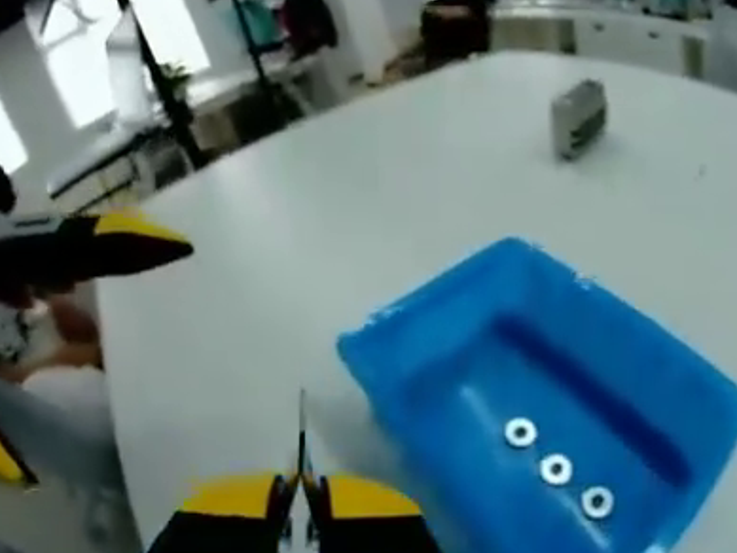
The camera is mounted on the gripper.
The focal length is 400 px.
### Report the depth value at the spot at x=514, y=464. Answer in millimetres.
Roughly 172 millimetres.

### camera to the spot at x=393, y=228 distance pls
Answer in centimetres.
About 36.8 centimetres.

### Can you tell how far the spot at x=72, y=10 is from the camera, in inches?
About 93.0 inches.

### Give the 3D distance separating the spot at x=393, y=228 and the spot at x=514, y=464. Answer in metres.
My estimate is 0.243 metres.

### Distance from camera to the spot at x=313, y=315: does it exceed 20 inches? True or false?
False

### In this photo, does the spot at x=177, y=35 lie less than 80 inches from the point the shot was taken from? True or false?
False

